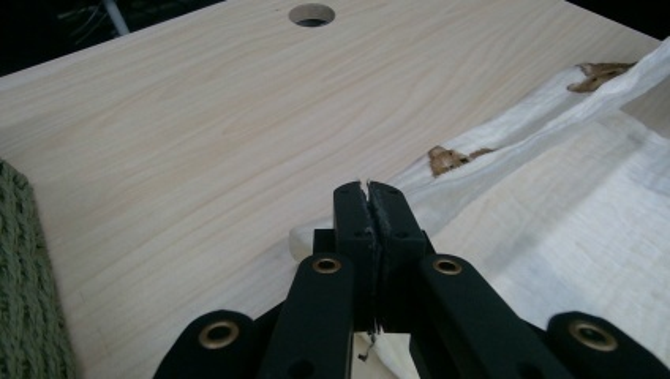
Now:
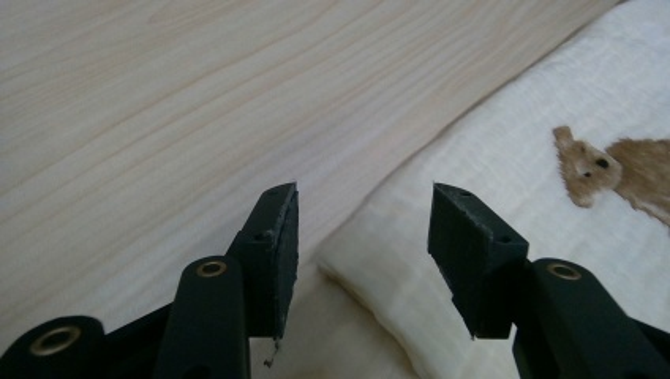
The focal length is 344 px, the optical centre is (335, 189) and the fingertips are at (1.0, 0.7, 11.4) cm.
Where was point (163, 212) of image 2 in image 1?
[229, 269]
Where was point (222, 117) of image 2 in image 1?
[270, 203]
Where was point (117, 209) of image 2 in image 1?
[199, 266]
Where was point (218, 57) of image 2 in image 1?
[269, 159]
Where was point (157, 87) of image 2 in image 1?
[227, 181]
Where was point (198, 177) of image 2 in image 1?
[253, 246]
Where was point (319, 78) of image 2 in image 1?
[340, 175]
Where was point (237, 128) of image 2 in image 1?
[281, 212]
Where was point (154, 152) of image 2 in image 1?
[224, 227]
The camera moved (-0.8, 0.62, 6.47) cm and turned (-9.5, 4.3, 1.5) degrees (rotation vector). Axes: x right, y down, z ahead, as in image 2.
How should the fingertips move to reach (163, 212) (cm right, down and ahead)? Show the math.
Same point in image 1: (229, 269)
Lens distortion: small
Without the rotation = (229, 269) rotated by (9.5, -4.3, -1.5) degrees = (204, 215)
Shift in x = 204 − 163 = 41 px
Pixels from centre = 204 − 335 = -131 px
Depth = (focal length × move right − pixels from centre × move ahead) / shift = (344 × (-0.8) − (-131) × 6.47) / 41 = (-275.2 − (-847.57)) / 41 = 572.37 / 41 = 14.0 cm
Right of the camera = (x − centre x) × depth / focal length = (163 − 335) × 14.0 / 344 = -7.0 cm
Down from the camera = (y − centre y) × depth / focal length = (212 − 189) × 14.0 / 344 = 0.9 cm
Offset = (right, down, depth) − fingertips = (-7.0, 0.9, 14.0) − (1.0, 0.7, 11.4) = (-8.0, 0.2, 2.6) cm
Between the fingers? no
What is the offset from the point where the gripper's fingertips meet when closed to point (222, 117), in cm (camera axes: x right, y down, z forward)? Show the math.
Same point in image 1: (270, 203)
Lens distortion: small
Without the rotation = (270, 203) rotated by (9.5, -4.3, -1.5) degrees = (242, 148)
Shift in y = 148 − 117 = 31 px
Pixels from centre = 148 − 189 = -41 px
Depth = (focal length × move down − pixels from centre × move ahead) / shift = (344 × 0.62 − (-41) × 6.47) / 31 = (213.28 − (-265.27)) / 31 = 478.55 / 31 = 15.4 cm
Right of the camera = (x − centre x) × depth / focal length = (222 − 335) × 15.4 / 344 = -5.1 cm
Down from the camera = (y − centre y) × depth / focal length = (117 − 189) × 15.4 / 344 = -3.2 cm
Offset = (right, down, depth) − fingertips = (-5.1, -3.2, 15.4) − (1.0, 0.7, 11.4) = (-6.1, -3.9, 4.0) cm
Between the fingers? no
